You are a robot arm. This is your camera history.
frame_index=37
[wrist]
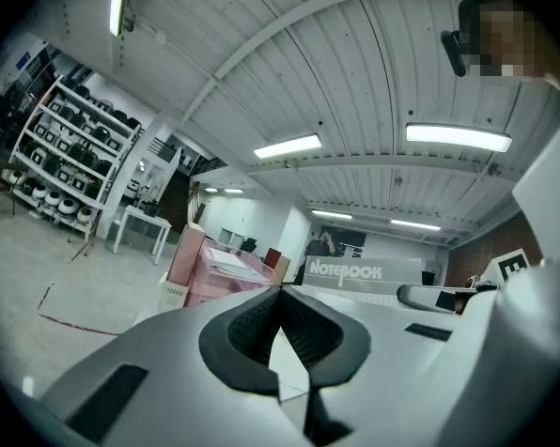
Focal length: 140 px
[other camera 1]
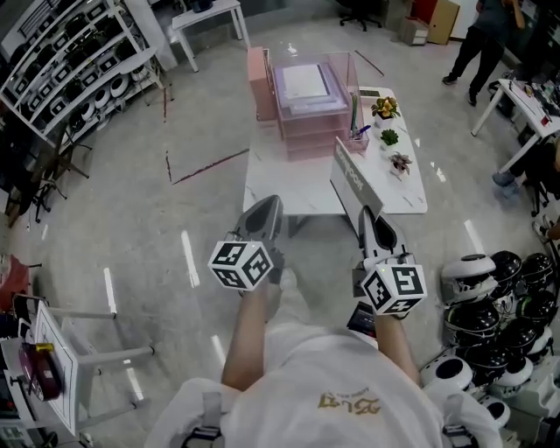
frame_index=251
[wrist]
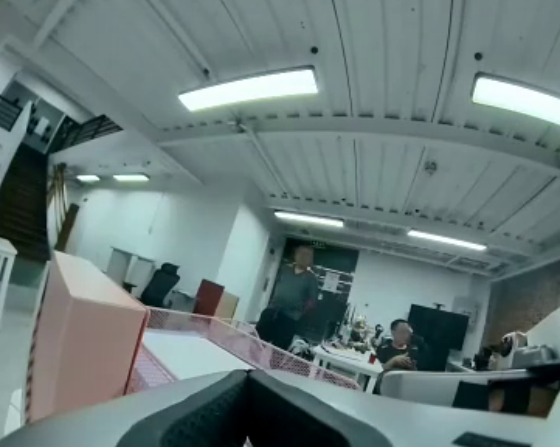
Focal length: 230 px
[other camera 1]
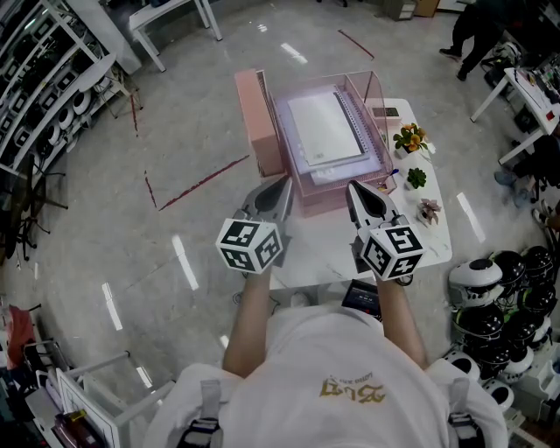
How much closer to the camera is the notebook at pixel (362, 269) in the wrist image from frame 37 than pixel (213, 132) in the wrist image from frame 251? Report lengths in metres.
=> 2.52 meters
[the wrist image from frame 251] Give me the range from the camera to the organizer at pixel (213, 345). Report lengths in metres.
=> 0.37 meters
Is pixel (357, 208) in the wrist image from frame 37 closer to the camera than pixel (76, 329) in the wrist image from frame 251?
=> no
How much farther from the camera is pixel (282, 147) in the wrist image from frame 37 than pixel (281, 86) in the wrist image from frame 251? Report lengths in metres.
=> 0.36 meters
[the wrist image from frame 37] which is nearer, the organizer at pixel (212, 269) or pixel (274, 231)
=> the organizer at pixel (212, 269)
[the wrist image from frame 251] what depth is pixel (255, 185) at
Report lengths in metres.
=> 4.15 meters
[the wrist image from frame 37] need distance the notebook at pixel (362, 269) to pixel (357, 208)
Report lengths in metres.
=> 4.03 meters
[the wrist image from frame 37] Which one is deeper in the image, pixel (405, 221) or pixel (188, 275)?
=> pixel (405, 221)
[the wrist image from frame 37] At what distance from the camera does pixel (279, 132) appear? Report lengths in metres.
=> 2.13 meters
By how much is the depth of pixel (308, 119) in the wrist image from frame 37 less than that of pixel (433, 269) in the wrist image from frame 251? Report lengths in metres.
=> 2.84 meters
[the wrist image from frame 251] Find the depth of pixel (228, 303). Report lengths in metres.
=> 3.47 meters
